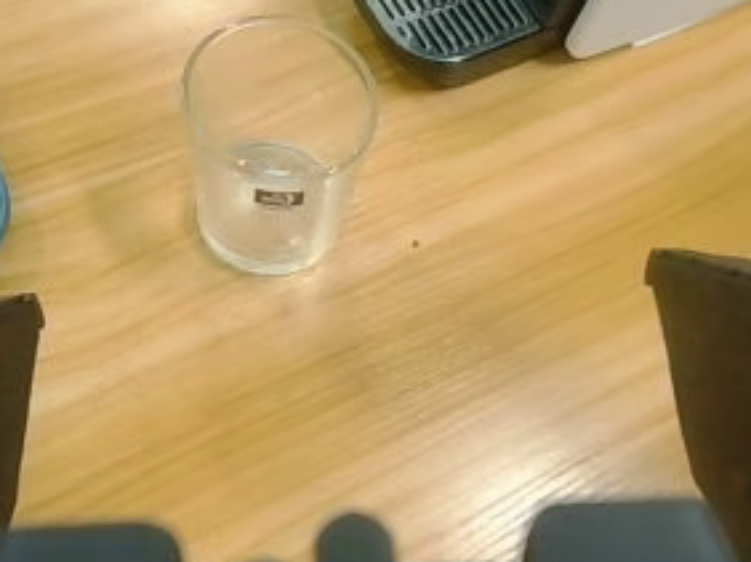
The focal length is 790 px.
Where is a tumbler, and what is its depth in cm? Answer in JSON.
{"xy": [278, 145], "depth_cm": 37.1}
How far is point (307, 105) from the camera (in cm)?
34.2
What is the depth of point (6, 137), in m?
0.35
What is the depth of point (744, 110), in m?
0.42
